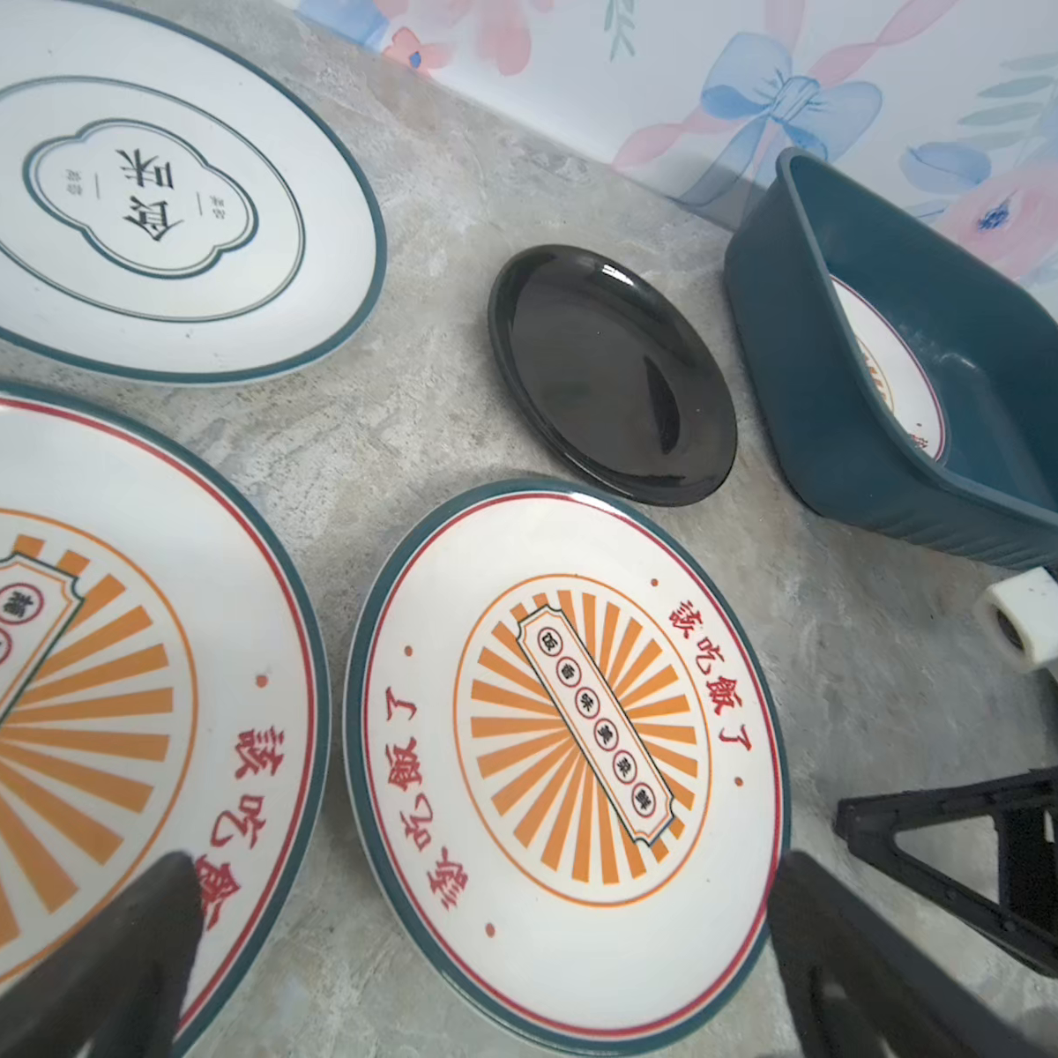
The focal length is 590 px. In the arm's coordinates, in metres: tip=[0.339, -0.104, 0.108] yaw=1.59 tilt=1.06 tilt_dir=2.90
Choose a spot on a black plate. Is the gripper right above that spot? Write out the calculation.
Black plate: pixel (607, 368)
Going straight down, the gripper lands at: (351, 890)
Gap right in the picture ≈ 0.106 m
Gap up in the picture ≈ 0.228 m
Picture right, in the arm's axes = (cos(yaw), sin(yaw)) = (cos(1.59), sin(1.59)) = (-0.019, 1.000)
Picture up, in the arm's axes = (-sin(yaw), cos(yaw)) = (-1.000, -0.019)
Move = gap right * picture right + gap up * picture up = 0.106 * (-0.019, 1.000) + 0.228 * (-1.000, -0.019) = (-0.230, 0.102) m
New position = tip + move = (0.339, -0.104) + (-0.230, 0.102) = (0.109, -0.002) m
Distance to move = sqrt((-0.230)^2 + 0.102^2) = 0.252 m
Lined up (within 0.02 m)? 0.252 >= 0.02, so no
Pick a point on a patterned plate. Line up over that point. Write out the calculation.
Patterned plate: pixel (567, 765)
Going straight down, the gripper lands at: (351, 890)
Gap right in the picture ≈ 0.072 m
Gap up in the picture ≈ 0.037 m
Picture right, in the arm's axes = (cos(yaw), sin(yaw)) = (cos(1.59), sin(1.59)) = (-0.019, 1.000)
Picture up, in the arm's axes = (-sin(yaw), cos(yaw)) = (-1.000, -0.019)
Move = gap right * picture right + gap up * picture up = 0.072 * (-0.019, 1.000) + 0.037 * (-1.000, -0.019) = (-0.038, 0.071) m
New position = tip + move = (0.339, -0.104) + (-0.038, 0.071) = (0.301, -0.033) m
Distance to move = sqrt((-0.038)^2 + 0.071^2) = 0.081 m
Lined up already (within 0.02 m)? 0.081 >= 0.02, so no
